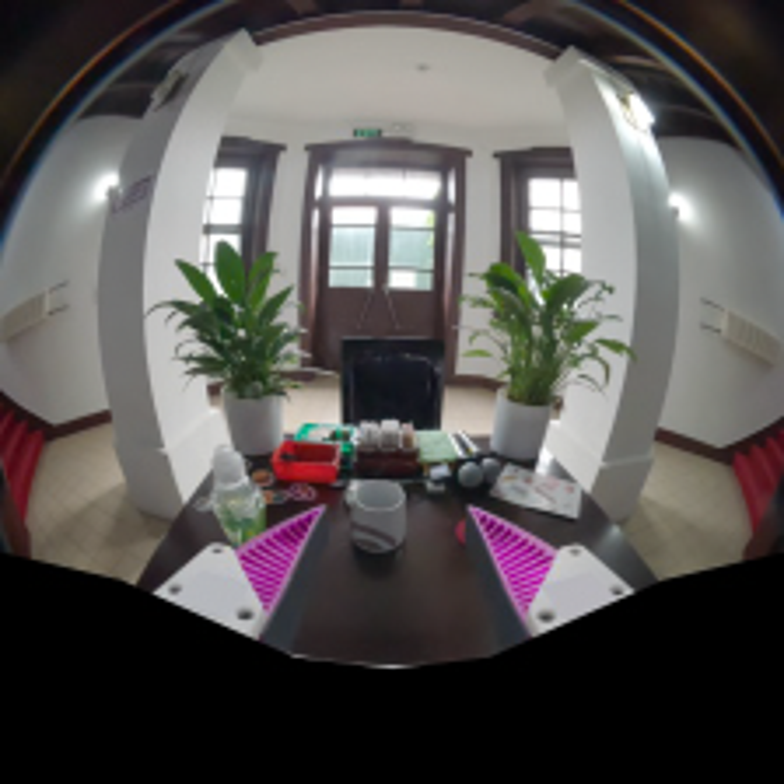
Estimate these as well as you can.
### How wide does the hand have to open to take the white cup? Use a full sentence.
The white cup is approximately 3.2 in in width.

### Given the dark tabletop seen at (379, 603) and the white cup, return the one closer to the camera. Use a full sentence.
Between the dark tabletop and the white cup, the one that comes first in depth is the dark tabletop.

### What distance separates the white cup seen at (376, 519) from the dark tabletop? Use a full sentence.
The white cup and the dark tabletop are 5.2 in apart.

